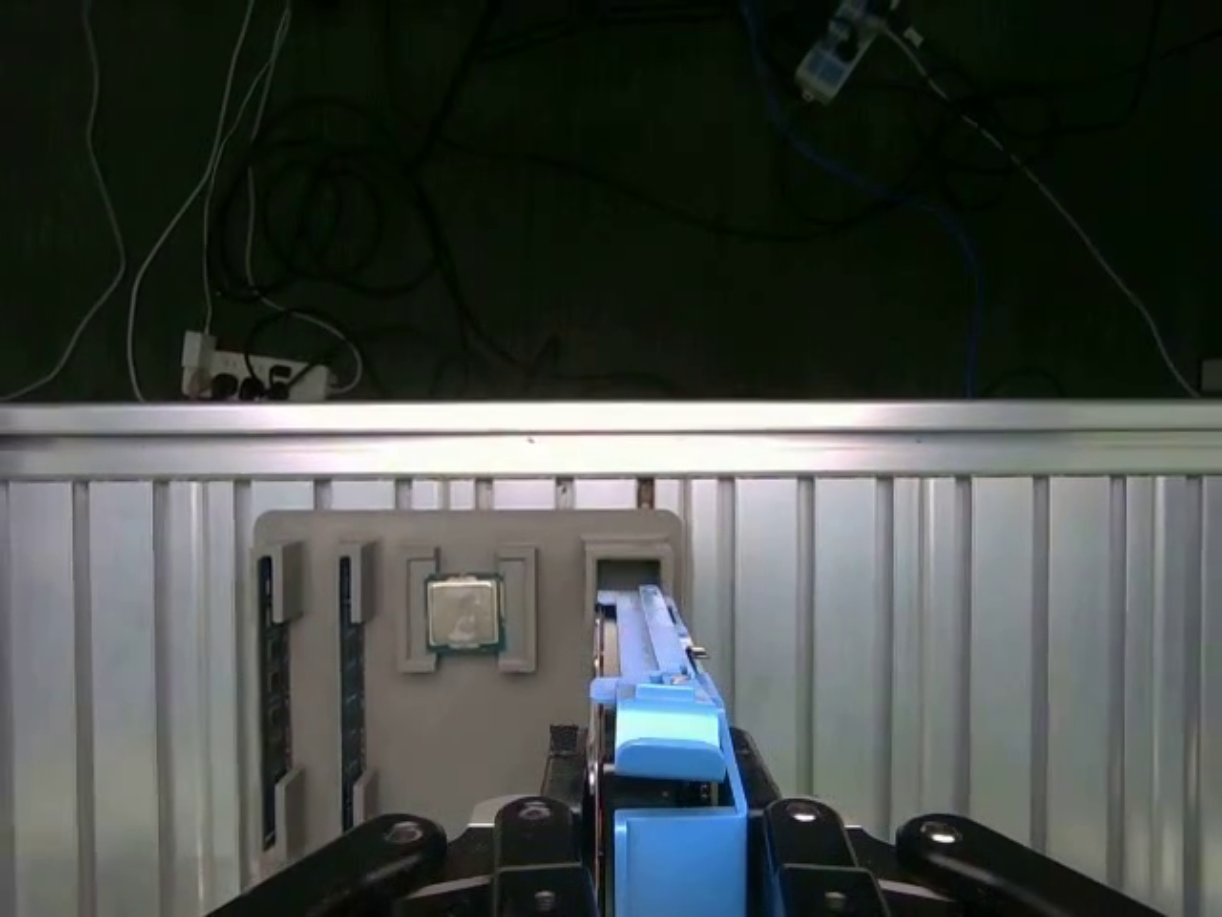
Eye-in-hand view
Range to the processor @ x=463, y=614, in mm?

354 mm.

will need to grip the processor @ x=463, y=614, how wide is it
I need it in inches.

1.4 in.

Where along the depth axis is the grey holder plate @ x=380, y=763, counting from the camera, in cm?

36.6 cm.

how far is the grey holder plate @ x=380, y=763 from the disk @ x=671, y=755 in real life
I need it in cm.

28.6 cm.

